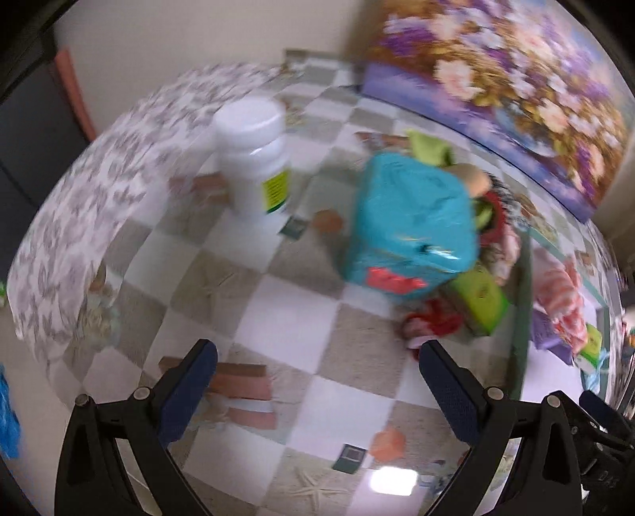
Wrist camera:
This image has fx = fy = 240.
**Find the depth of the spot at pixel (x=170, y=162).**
about 0.251 metres

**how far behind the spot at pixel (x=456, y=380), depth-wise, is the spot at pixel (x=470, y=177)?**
about 0.085 metres

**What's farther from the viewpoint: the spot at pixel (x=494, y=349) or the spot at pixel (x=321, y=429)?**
the spot at pixel (x=494, y=349)

